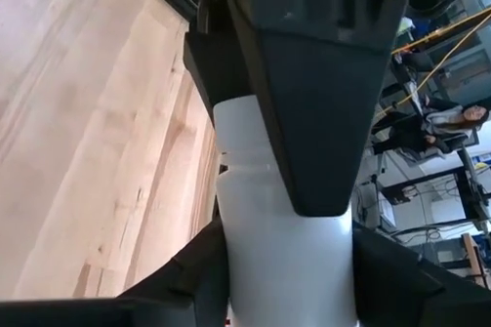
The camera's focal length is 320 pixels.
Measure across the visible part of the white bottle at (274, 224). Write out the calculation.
Real size ≈ 3.4 cm
Opposite edges: (225, 230), (350, 217)
Size in pixels = √((350 - 225)² + (230 - 217)²) = 126 px
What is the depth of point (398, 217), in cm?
337.7
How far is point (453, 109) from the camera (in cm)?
288.7
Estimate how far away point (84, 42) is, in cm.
34.9
